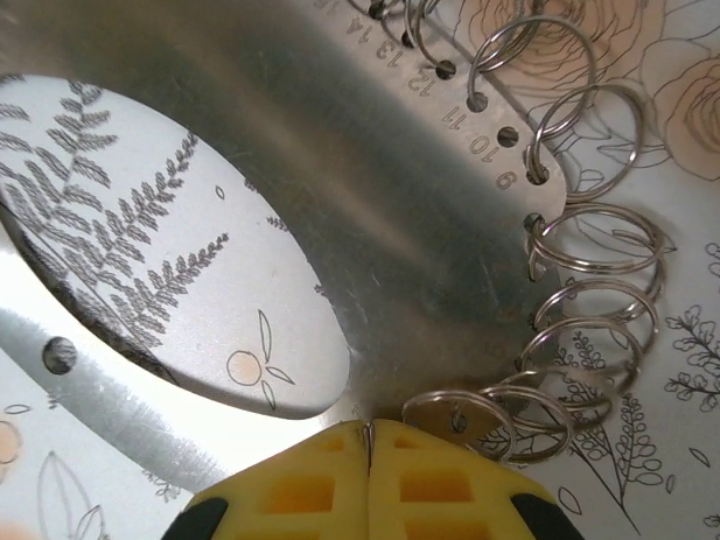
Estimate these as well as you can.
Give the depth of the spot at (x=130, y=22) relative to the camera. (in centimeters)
around 10.9 cm

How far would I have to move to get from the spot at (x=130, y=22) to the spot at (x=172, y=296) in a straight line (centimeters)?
around 6.7 cm

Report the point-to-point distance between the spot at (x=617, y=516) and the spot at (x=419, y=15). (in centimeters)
around 11.4 cm

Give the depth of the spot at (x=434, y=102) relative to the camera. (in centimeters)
around 9.9 cm

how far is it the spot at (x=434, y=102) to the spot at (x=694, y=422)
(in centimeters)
around 8.5 cm

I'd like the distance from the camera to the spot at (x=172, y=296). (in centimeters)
around 10.7 cm

